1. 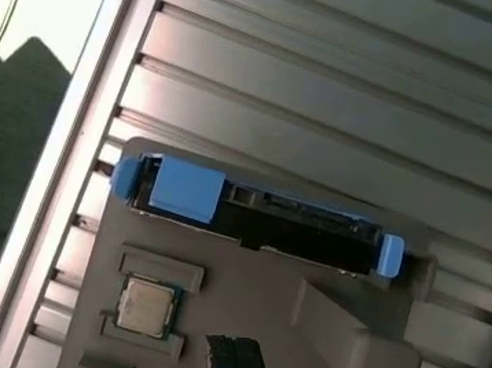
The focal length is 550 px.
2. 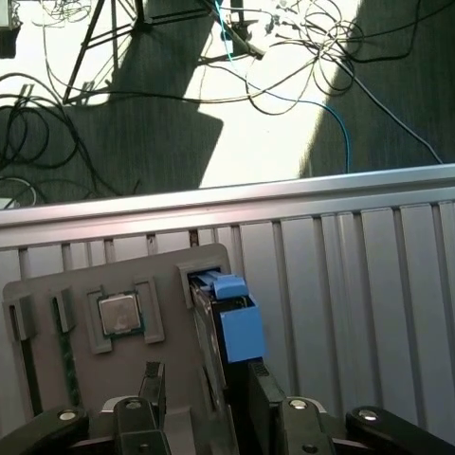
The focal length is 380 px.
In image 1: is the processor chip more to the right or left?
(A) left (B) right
(A)
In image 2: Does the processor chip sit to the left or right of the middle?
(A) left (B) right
(A)
